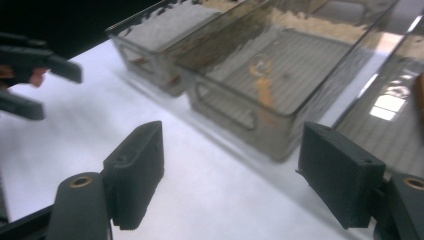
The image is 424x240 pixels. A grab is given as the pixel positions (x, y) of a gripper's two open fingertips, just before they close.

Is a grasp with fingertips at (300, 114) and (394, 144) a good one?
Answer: No

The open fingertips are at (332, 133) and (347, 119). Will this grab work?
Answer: No

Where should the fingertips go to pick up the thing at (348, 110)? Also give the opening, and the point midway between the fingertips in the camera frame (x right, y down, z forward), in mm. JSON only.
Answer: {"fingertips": [[328, 120], [356, 134]], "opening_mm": 26, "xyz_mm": [120, 7, 200]}

